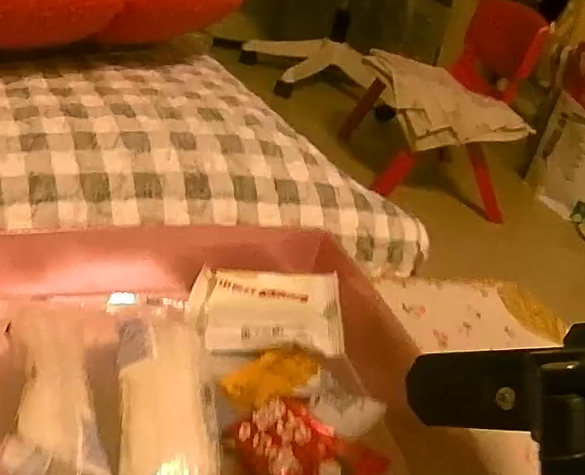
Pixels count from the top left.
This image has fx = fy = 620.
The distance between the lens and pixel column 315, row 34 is 78.7 inches.
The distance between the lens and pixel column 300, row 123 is 63.9 inches.
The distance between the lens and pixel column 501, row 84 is 55.0 inches.
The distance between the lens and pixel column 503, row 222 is 56.7 inches.
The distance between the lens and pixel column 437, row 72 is 54.4 inches.
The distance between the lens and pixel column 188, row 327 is 11.4 inches.
